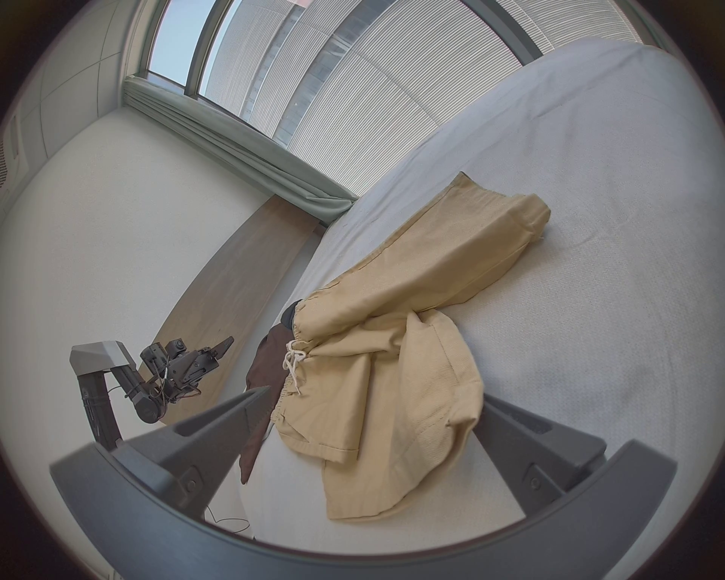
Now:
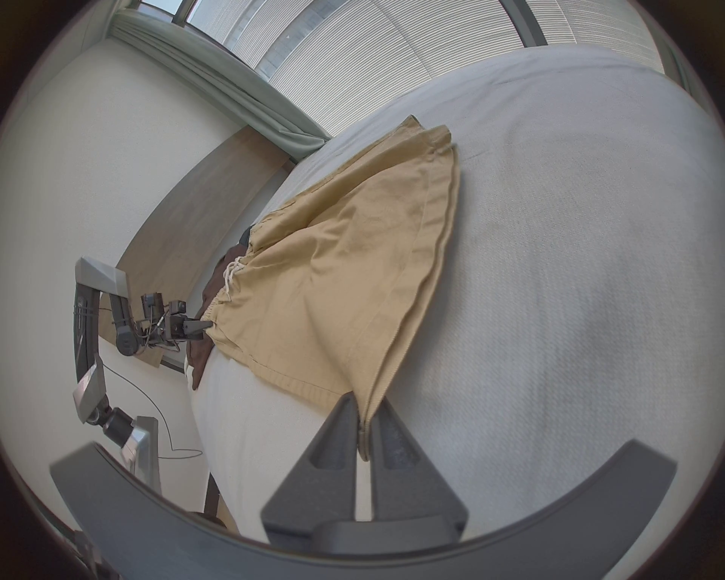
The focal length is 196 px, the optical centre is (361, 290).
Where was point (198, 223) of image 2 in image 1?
[237, 296]
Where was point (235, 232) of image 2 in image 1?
[274, 303]
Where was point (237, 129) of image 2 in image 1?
[265, 199]
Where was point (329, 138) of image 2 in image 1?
[355, 199]
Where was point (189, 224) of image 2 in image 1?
[228, 297]
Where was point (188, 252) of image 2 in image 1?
[229, 326]
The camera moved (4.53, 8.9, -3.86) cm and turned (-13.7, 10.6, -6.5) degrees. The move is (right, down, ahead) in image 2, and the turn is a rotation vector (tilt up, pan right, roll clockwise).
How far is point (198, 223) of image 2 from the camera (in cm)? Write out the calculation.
Same point in image 1: (237, 296)
Lens distortion: too large to triangulate
Depth by eye ≈ 78.7 cm
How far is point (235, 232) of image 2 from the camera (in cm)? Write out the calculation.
Same point in image 1: (274, 303)
Lens distortion: too large to triangulate
Depth by eye ≈ 94.0 cm
